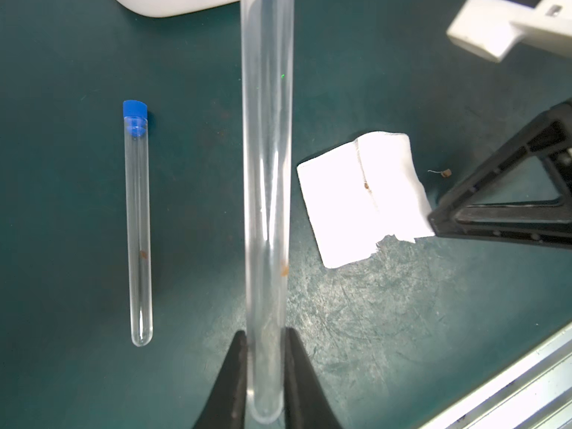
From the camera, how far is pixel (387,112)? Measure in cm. 20.2 centimetres
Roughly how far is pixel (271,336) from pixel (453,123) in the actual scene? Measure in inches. 8.3 inches
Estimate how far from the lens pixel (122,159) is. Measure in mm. 174 millimetres
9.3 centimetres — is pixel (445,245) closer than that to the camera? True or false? false
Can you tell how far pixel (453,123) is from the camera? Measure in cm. 20.9 centimetres
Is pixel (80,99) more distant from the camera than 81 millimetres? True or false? true
